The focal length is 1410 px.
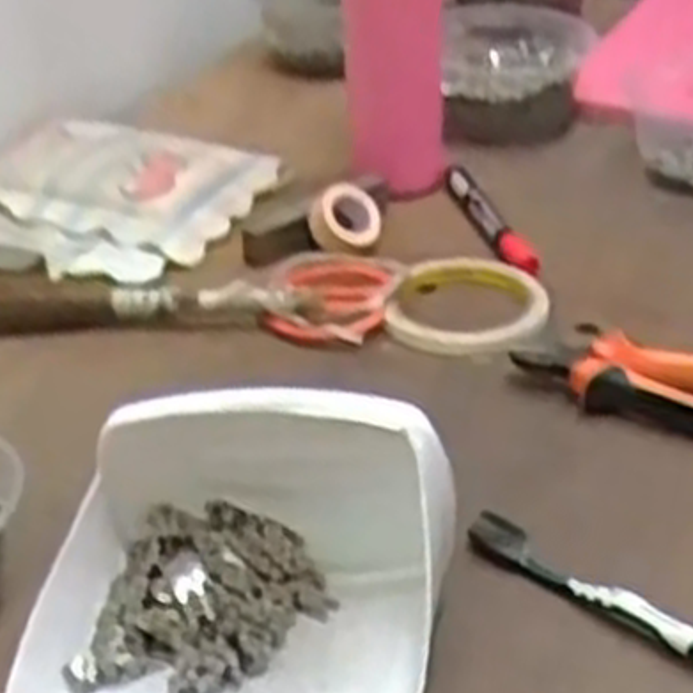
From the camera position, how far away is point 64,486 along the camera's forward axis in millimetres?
663

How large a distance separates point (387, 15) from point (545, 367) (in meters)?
0.294

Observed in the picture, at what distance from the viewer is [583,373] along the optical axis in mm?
710

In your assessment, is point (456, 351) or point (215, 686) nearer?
point (215, 686)

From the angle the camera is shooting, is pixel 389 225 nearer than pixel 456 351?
No

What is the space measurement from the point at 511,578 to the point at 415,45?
0.441m

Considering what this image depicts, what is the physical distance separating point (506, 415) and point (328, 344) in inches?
4.63

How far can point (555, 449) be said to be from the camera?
0.671m

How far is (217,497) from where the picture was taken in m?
0.615

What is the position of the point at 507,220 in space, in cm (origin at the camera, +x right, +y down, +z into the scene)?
(10.2, -7.8, 89.0)

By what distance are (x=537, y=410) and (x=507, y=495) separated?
0.097m

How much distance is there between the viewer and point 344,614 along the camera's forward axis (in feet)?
1.877

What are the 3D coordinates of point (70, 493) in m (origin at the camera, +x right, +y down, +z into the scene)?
(-0.127, 0.069, 0.661)

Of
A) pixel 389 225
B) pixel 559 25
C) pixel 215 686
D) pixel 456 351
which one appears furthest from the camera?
pixel 559 25

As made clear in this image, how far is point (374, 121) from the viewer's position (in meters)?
0.952

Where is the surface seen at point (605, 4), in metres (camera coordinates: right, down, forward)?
(0.236, -0.309, 1.299)

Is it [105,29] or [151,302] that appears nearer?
[151,302]

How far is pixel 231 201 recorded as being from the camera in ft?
3.093

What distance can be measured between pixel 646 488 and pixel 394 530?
13.2 cm

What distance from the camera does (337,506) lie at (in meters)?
0.601

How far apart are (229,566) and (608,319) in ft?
0.969

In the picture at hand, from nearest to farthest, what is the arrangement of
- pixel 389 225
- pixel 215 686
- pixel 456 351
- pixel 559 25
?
pixel 215 686 < pixel 456 351 < pixel 389 225 < pixel 559 25

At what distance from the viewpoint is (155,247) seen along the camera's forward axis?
0.872 metres
